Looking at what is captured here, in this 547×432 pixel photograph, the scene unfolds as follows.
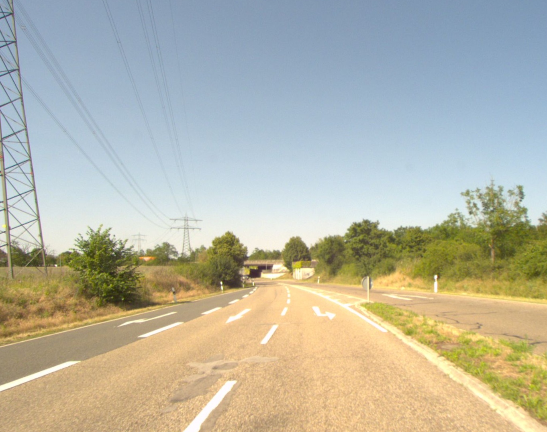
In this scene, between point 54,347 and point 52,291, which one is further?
point 52,291

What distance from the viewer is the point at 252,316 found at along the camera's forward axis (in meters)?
14.7

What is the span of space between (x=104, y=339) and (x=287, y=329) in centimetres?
537

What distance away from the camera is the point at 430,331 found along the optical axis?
8593mm

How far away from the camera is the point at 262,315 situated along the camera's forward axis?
15058 mm

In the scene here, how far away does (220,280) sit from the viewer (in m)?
45.6

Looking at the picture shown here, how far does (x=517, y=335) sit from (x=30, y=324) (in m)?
16.5

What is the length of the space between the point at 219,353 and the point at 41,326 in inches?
410

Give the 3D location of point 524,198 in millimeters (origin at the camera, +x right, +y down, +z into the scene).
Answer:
(15331, -1059, 21151)

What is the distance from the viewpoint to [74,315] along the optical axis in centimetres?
1687

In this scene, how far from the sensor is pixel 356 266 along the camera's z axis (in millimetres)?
50210

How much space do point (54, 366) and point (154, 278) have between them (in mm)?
24664

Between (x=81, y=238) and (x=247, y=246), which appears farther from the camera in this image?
(x=247, y=246)

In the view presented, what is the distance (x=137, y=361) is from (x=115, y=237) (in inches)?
654

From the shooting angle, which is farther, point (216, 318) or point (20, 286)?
point (20, 286)

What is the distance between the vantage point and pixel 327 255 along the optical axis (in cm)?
6336

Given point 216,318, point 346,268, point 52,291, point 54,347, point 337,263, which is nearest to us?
point 54,347

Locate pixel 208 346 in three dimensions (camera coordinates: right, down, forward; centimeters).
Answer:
(-155, 319, 876)

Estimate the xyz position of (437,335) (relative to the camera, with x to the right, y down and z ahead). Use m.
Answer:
(3.92, 2.82, 7.98)

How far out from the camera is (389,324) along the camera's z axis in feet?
32.6

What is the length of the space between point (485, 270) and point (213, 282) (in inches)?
1163

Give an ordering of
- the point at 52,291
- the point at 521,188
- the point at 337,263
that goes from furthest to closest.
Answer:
the point at 337,263
the point at 521,188
the point at 52,291

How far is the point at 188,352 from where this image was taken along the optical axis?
26.9 feet
